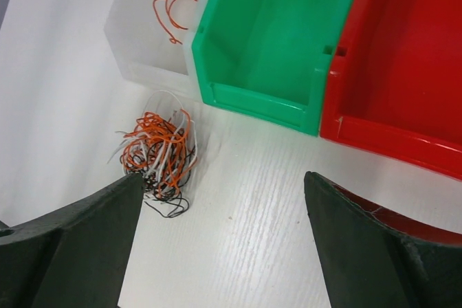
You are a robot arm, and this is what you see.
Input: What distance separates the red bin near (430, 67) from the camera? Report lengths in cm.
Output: 24.7
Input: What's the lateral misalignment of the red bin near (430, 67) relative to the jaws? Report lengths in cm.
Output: right: 17.4
